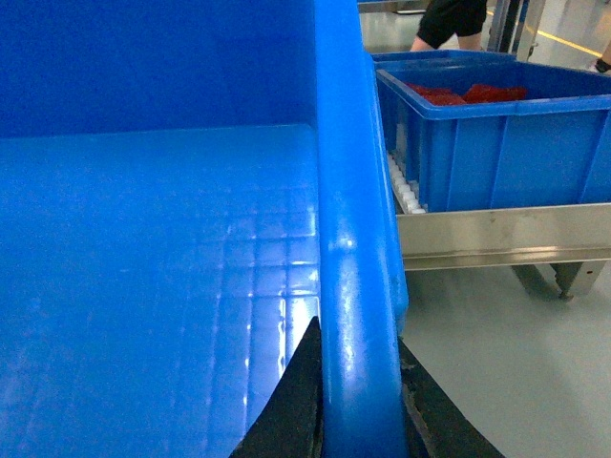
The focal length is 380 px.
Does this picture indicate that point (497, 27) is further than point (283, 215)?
Yes

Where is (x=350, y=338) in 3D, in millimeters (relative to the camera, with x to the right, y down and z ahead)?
(8, 21, 79)

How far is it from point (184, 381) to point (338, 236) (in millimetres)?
178

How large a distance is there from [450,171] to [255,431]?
545mm

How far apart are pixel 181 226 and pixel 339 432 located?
234mm

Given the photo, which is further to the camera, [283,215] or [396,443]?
[283,215]

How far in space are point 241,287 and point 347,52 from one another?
17.0 centimetres

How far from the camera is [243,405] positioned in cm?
21.7

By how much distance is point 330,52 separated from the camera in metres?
0.12

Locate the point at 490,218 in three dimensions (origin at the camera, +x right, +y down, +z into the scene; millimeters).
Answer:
(272, -29, 589)

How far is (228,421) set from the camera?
0.21 meters

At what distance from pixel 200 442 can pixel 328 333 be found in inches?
6.78

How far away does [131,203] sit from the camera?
286 millimetres

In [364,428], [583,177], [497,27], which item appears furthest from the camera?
[497,27]

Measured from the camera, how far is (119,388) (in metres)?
0.23

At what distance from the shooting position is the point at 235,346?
0.763 ft

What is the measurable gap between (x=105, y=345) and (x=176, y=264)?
0.215 feet

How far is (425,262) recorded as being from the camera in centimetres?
64.9

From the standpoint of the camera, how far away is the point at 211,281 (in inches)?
10.04

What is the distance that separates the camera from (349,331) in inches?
3.16

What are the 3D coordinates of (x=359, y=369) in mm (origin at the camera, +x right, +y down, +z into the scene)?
(9, 26, 75)

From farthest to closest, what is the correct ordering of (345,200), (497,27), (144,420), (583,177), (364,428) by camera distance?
(497,27), (583,177), (144,420), (345,200), (364,428)

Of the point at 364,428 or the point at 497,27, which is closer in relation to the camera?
the point at 364,428
